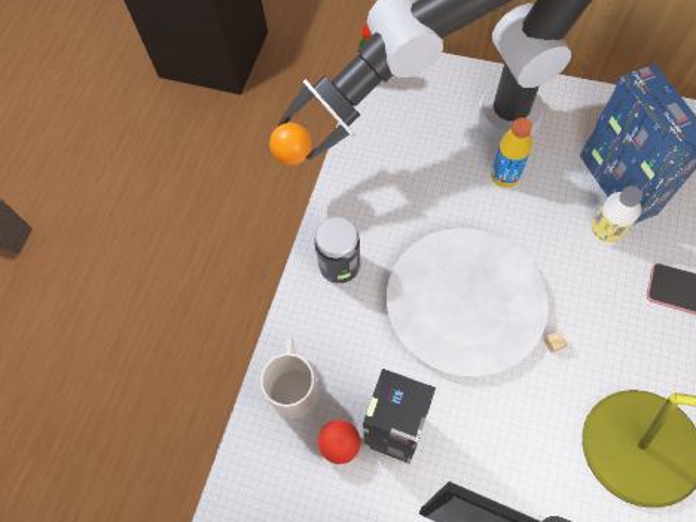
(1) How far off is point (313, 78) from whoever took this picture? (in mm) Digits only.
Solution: 2266
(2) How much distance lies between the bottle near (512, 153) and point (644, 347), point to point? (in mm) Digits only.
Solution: 371
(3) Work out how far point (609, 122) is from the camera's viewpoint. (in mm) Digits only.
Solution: 1087
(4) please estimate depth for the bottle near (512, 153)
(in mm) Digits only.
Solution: 1096
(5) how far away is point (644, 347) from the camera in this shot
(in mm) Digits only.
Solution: 1065
